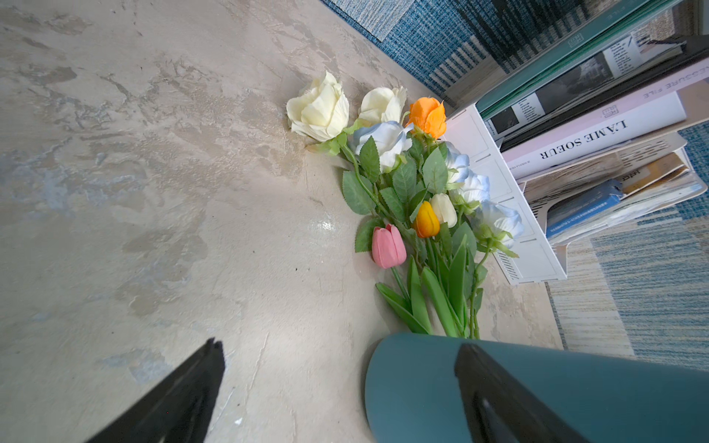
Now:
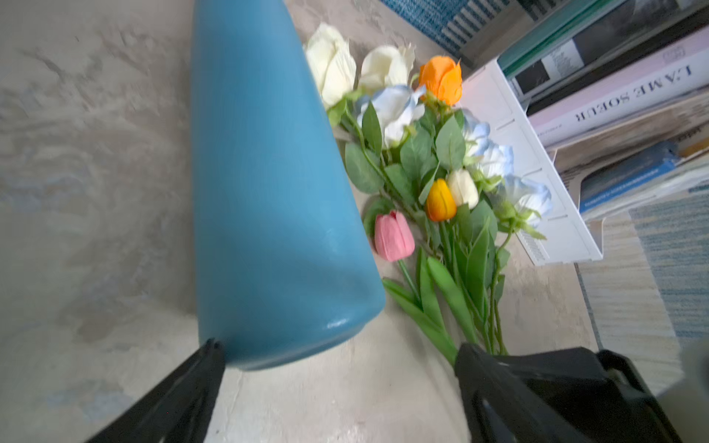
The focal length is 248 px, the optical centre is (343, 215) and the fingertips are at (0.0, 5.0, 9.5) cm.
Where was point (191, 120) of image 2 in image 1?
[225, 138]
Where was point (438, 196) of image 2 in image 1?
[426, 215]
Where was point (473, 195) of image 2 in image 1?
[452, 216]
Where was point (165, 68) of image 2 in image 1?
[207, 94]
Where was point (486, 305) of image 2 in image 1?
[465, 313]
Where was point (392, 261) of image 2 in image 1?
[386, 268]
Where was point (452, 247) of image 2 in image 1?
[436, 260]
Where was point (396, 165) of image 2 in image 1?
[389, 188]
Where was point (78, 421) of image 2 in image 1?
[128, 382]
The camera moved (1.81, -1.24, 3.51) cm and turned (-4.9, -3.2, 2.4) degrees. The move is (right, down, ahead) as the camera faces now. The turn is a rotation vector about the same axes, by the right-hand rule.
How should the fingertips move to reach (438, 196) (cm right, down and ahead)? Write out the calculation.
In image 1: (426, 215)
Lens distortion: small
Without the rotation = (426, 215) rotated by (4.9, 3.2, -2.4) degrees = (442, 190)
Parallax in y = 190 - 196 = -6 px, too small to triangulate
Estimated depth ≈ 25.8 cm
Right of the camera ≈ 9.9 cm
Down from the camera ≈ -1.8 cm
Offset = (right, down, depth) - fingertips = (9.9, -1.8, 25.8) - (0.0, 5.0, 9.5) = (9.9, -6.8, 16.3) cm
If I closed now, would that point be between the fingertips? no
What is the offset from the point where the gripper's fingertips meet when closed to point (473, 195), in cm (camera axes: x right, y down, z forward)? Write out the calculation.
In image 1: (452, 216)
Lens distortion: small
Without the rotation = (452, 216) rotated by (4.9, 3.2, -2.4) degrees = (469, 189)
Parallax in y = 189 - 195 = -6 px, too small to triangulate
Estimated depth ≈ 27.2 cm
Right of the camera = (x - centre x) * depth / focal length = (473 - 343) * 27.2 / 248 = 14.3 cm
Down from the camera = (y - centre y) * depth / focal length = (195 - 215) * 27.2 / 248 = -2.2 cm
Offset = (right, down, depth) - fingertips = (14.3, -2.2, 27.2) - (0.0, 5.0, 9.5) = (14.3, -7.2, 17.7) cm
If I closed now, would that point be between the fingertips? no
